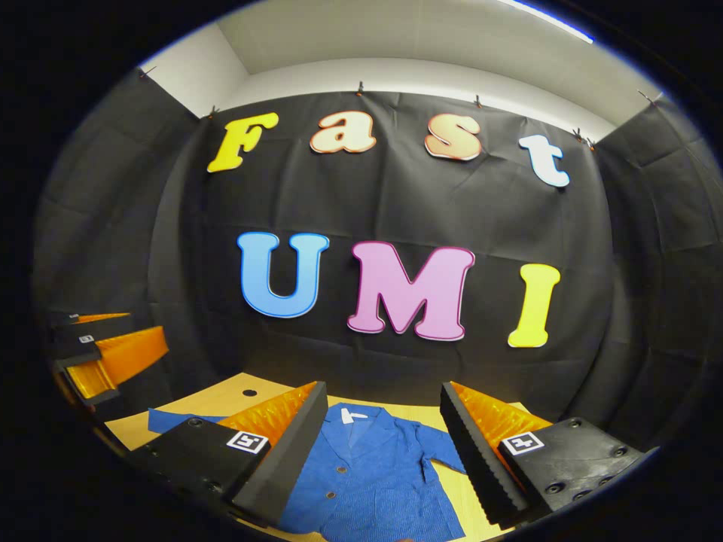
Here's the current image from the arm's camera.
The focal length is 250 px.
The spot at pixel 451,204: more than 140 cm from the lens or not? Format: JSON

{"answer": false}

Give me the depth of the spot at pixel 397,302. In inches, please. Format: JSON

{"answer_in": 26.9}

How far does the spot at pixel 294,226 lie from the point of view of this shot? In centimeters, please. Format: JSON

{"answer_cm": 73.3}

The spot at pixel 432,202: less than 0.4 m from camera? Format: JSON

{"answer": false}

